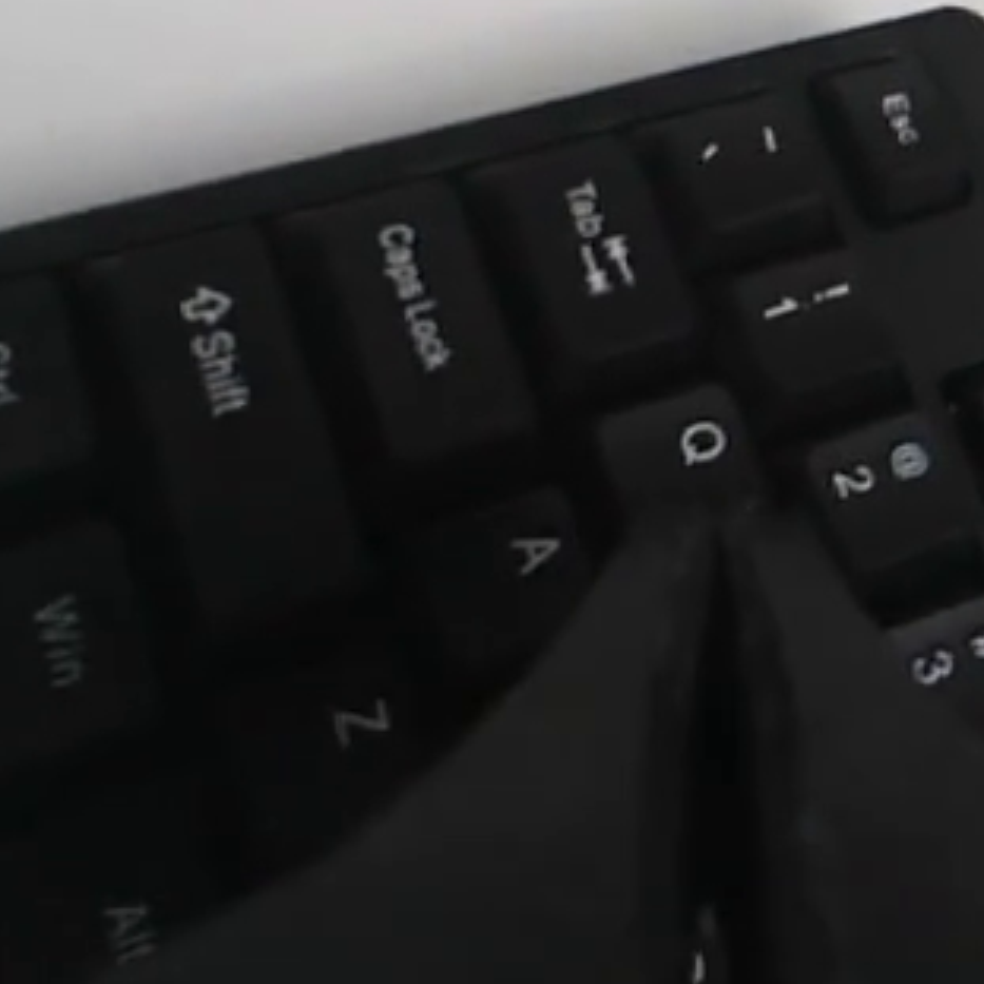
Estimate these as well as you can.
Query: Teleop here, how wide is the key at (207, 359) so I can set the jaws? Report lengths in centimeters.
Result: 1.5 centimeters
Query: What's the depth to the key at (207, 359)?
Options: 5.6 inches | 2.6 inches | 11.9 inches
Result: 5.6 inches
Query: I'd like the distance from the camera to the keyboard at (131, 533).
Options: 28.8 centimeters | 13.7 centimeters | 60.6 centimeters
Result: 13.7 centimeters
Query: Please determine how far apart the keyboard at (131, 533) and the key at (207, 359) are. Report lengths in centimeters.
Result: 1.7 centimeters
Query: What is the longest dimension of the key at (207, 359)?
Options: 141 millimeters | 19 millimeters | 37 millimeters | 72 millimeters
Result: 37 millimeters
